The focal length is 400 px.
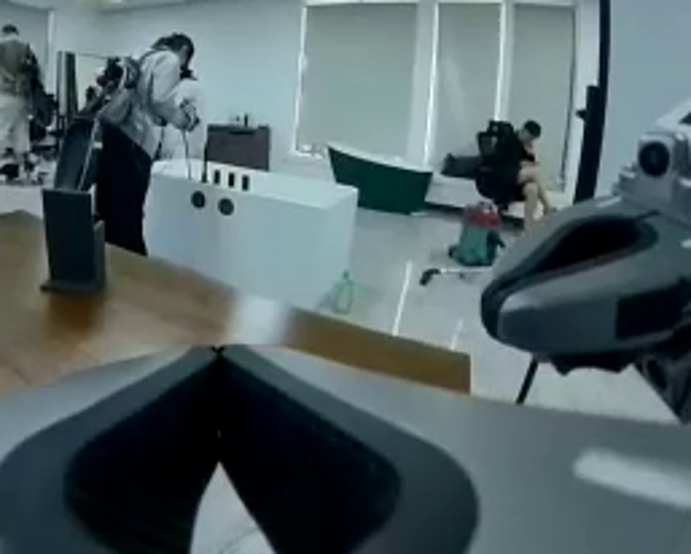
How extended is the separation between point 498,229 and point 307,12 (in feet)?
10.39

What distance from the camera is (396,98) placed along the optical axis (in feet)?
14.58

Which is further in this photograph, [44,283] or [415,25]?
[415,25]

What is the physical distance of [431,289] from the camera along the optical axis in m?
2.90

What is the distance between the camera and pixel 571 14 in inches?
146.98

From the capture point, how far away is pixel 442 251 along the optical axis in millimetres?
3628

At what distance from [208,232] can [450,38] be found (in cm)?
355.7

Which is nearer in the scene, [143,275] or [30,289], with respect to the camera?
[30,289]

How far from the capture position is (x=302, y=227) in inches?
87.13

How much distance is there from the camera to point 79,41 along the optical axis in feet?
12.01

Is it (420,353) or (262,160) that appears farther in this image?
(262,160)

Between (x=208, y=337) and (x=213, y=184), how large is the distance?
1.91 meters

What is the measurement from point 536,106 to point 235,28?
137.46 inches

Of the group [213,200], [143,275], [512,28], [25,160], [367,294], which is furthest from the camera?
[512,28]

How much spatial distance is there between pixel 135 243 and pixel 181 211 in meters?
0.53

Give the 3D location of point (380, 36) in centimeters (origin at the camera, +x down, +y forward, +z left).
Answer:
(-262.0, 415.8, -54.0)

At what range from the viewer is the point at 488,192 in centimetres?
416.5

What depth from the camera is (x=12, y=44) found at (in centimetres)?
247.7

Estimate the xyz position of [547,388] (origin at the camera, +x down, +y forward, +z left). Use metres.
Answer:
(0.543, 2.012, -0.942)

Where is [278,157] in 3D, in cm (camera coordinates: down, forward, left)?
(-140.9, 472.5, 76.2)

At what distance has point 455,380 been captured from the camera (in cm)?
55.5

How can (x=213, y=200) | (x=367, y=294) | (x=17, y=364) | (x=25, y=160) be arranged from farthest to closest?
1. (x=25, y=160)
2. (x=367, y=294)
3. (x=213, y=200)
4. (x=17, y=364)

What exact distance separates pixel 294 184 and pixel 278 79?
8.002 feet
